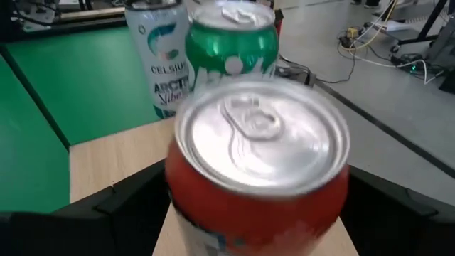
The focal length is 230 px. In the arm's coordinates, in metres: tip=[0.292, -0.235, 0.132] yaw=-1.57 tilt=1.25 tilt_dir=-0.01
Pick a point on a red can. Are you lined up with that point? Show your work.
Red can: pixel (259, 163)
Spot straight below the gripper: (252, 167)
Error right in the image ≈ -0.003 m
Error up in the image ≈ -0.026 m
Image right, in the arm's axes = (cos(yaw), sin(yaw)) = (cos(-1.57), sin(-1.57)) = (0.001, -1.000)
Image up, in the arm's axes = (-sin(yaw), cos(yaw)) = (1.000, 0.001)
Move = error right × image right + error up × image up = -0.003 × (0.001, -1.000) + (-0.026) × (1.000, 0.001) = (-0.026, 0.003) m
New position = tip + move = (0.292, -0.235) + (-0.026, 0.003) = (0.266, -0.232) m
Length of the move = √((-0.026)² + 0.003²) = 0.026 m
Lined up (within 0.02 m)? 0.026 ≥ 0.02, so no
